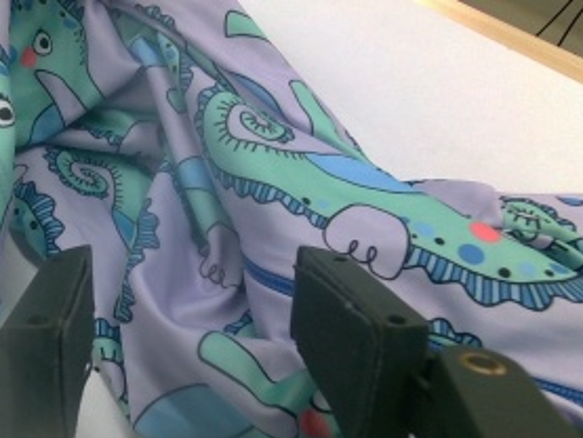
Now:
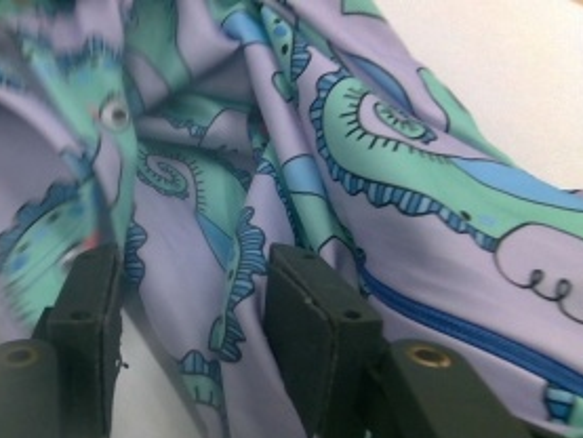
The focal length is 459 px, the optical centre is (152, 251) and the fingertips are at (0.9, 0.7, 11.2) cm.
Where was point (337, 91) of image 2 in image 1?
[212, 104]
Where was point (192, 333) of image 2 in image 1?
[100, 305]
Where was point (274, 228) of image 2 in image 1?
[169, 215]
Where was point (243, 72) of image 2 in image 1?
[147, 90]
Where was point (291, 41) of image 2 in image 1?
[178, 62]
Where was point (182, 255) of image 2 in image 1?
[96, 242]
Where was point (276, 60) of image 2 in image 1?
[171, 78]
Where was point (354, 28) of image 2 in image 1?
[235, 48]
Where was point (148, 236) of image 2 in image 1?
[64, 228]
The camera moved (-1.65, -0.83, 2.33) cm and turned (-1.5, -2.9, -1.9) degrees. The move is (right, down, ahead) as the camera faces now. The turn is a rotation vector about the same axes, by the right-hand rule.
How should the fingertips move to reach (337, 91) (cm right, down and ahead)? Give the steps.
Match in image 1: (212, 104)
Lens distortion: small
Corrected for the turn = (212, 104) rotated by (1.5, 2.9, 1.9) degrees = (242, 92)
Shift in x = 242 - 337 = -95 px
Pixels from centre = 242 - 152 = 90 px
Depth = (focal length × move right - pixels from centre × move ahead) / shift = (459 × (-1.65) - 90 × 2.33) / (-95) = (-757.35 - 209.7) / (-95) = -967.05 / (-95) = 10.2 cm
Right of the camera = (x - centre x) × depth / focal length = (337 - 152) × 10.2 / 459 = 4.1 cm
Down from the camera = (y - centre y) × depth / focal length = (91 - 251) × 10.2 / 459 = -3.6 cm
From the fingertips = (right, down, depth) - fingertips = (4.1, -3.6, 10.2) - (0.9, 0.7, 11.2) = (3.2, -4.3, -1.0) cm
Between the fingers? no
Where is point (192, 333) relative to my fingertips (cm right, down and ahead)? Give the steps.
Match in image 1: (100, 305)
Lens distortion: small
Corrected for the turn = (100, 305) rotated by (1.5, 2.9, 1.9) degrees = (122, 291)
Shift in x = 122 - 192 = -70 px
Pixels from centre = 122 - 152 = -30 px
Depth = (focal length × move right - pixels from centre × move ahead) / shift = (459 × (-1.65) - (-30) × 2.33) / (-70) = (-757.35 - (-69.9)) / (-70) = -687.45 / (-70) = 9.8 cm
Right of the camera = (x - centre x) × depth / focal length = (192 - 152) × 9.8 / 459 = 0.9 cm
Down from the camera = (y - centre y) × depth / focal length = (333 - 251) × 9.8 / 459 = 1.8 cm
From the fingertips = (right, down, depth) - fingertips = (0.9, 1.8, 9.8) - (0.9, 0.7, 11.2) = (0.0, 1.1, -1.4) cm
Between the fingers? yes
